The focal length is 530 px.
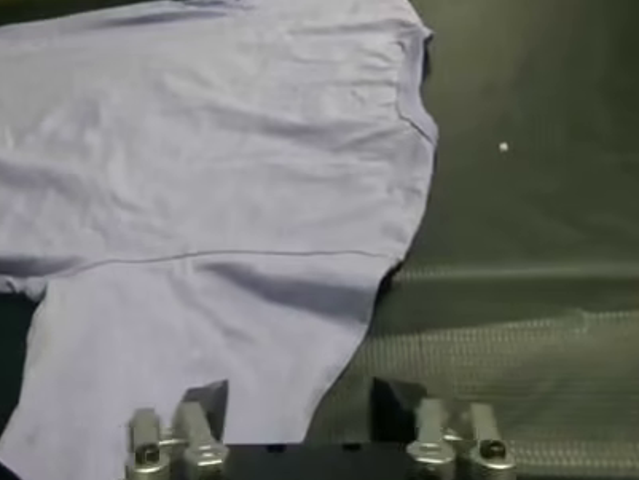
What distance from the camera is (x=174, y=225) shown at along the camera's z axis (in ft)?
1.008

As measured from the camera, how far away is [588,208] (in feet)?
0.926

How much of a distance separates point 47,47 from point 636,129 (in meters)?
0.486

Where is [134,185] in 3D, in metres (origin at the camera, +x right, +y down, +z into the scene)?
(-0.121, -0.035, 0.337)

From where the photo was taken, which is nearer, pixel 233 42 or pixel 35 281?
pixel 35 281

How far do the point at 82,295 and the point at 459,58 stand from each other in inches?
11.81

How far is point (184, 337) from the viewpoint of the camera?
0.845 feet

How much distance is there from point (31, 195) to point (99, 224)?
2.69 inches

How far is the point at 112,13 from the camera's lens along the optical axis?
508 millimetres

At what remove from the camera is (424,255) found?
0.274 m

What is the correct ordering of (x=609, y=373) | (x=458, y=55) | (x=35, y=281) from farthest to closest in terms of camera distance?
(x=458, y=55), (x=35, y=281), (x=609, y=373)

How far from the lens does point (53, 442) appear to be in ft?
0.745

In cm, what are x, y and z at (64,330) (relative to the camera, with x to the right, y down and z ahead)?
(-13.5, 4.8, 26.4)

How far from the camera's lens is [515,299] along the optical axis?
25.1 cm

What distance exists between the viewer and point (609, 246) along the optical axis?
0.264 metres

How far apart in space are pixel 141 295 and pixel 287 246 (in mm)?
84

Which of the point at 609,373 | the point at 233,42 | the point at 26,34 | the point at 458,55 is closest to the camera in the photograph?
the point at 609,373

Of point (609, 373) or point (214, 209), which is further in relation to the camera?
point (214, 209)

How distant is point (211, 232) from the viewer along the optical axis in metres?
0.301

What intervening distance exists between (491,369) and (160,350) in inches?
6.14

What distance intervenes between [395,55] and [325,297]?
0.219 m

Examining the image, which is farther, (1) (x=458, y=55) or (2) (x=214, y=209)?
(1) (x=458, y=55)

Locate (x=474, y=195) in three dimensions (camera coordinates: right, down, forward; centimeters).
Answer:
(8.4, -2.4, 29.8)
